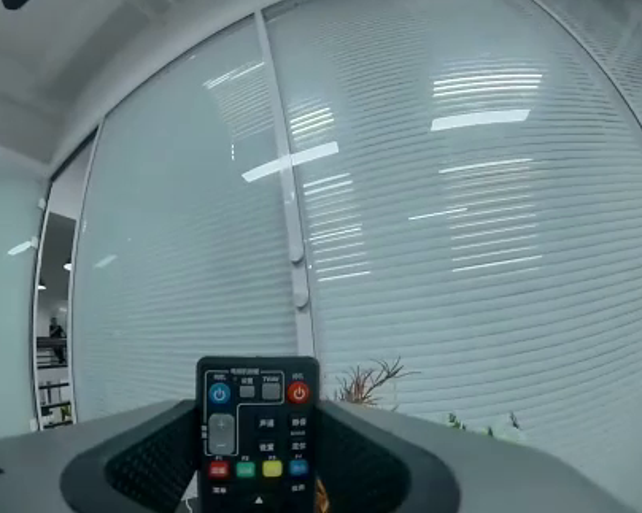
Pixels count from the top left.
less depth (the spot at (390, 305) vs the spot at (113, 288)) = the spot at (390, 305)
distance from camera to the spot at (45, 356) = 99.3 centimetres
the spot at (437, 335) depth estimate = 42.9 centimetres
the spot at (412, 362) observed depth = 42.6 centimetres
